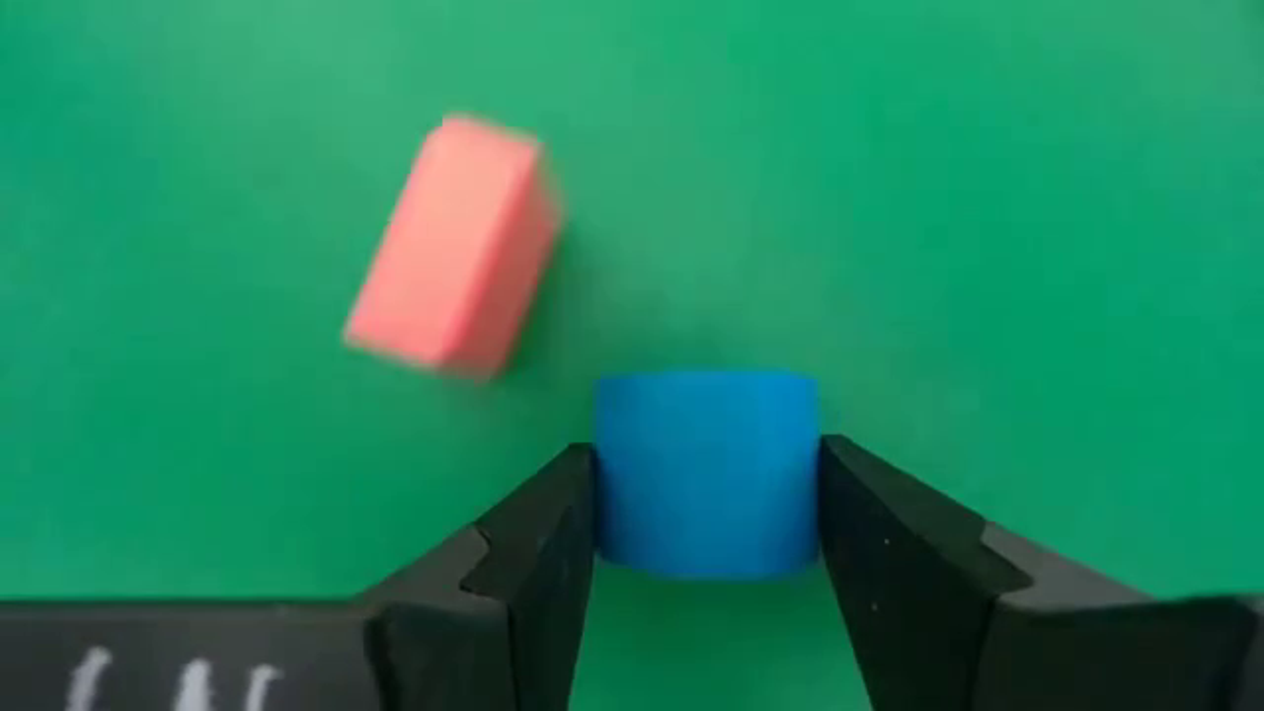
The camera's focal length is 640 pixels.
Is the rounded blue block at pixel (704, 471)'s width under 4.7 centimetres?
yes

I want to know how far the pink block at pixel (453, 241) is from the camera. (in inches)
3.3 inches

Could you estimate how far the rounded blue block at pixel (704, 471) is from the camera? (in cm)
8.9 centimetres

